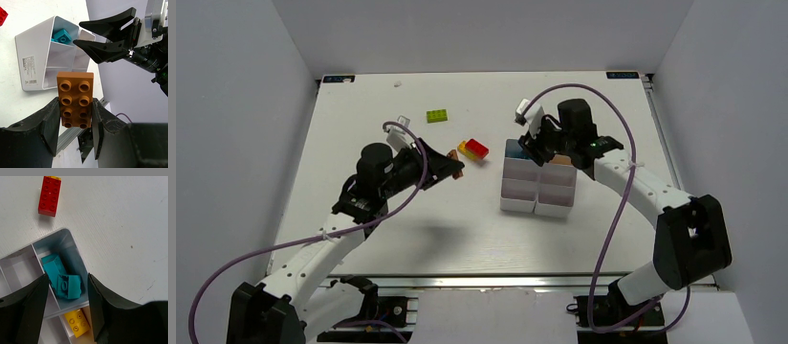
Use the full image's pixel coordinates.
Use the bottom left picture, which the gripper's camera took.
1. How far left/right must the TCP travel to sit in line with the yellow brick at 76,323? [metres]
0.011 m right
